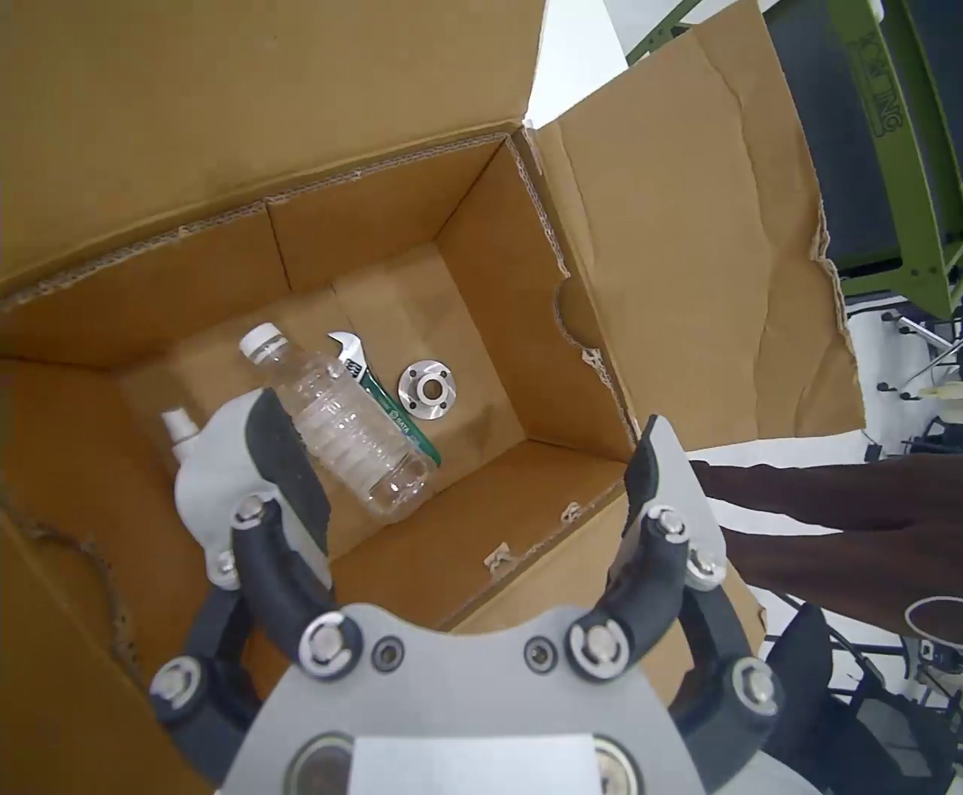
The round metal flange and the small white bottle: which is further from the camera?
the round metal flange
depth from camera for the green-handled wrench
31 cm
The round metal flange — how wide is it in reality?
5 cm
